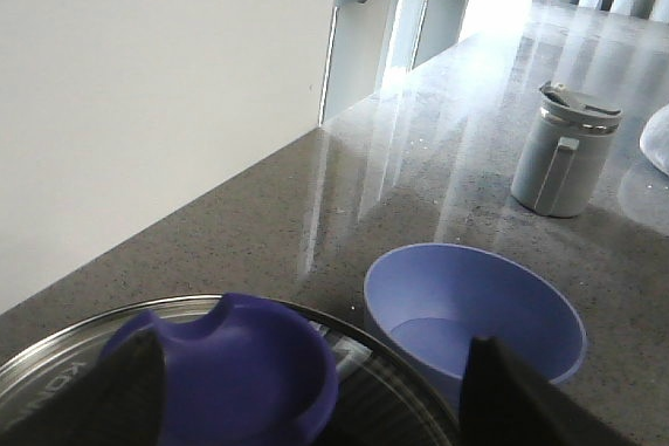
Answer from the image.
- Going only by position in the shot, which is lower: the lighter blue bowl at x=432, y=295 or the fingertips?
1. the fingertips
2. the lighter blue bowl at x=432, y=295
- 1
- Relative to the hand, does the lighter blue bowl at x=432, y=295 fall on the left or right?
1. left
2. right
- 2
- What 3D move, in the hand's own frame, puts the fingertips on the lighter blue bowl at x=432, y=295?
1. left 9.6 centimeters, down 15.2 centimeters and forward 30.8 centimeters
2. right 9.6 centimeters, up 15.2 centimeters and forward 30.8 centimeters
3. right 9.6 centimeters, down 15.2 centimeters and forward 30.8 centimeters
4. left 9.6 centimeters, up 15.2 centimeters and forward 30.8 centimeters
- 3
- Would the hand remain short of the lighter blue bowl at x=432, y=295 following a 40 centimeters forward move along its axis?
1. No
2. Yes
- 1
